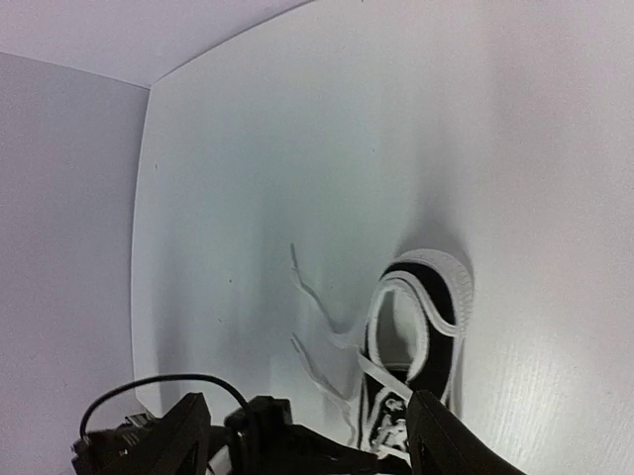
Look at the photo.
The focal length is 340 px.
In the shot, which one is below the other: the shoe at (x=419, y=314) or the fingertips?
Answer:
the fingertips
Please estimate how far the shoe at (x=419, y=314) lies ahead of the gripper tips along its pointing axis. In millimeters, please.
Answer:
100 millimeters
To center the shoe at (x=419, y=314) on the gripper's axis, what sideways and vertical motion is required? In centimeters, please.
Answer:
right: 7.1 centimeters / down: 4.5 centimeters
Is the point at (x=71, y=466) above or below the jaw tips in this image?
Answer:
below
